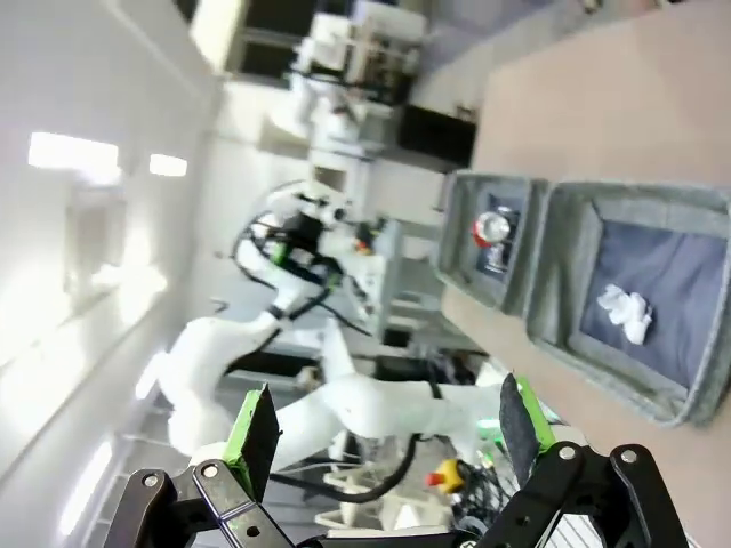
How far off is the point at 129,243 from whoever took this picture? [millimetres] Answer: roughly 3451 mm
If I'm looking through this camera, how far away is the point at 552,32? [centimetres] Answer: roughly 199.8 cm
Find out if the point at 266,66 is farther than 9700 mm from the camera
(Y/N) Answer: N
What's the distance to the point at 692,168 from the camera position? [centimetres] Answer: roughly 35.7 cm
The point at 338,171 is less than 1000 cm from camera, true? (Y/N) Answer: Y
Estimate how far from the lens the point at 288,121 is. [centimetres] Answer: roughly 198.0 cm
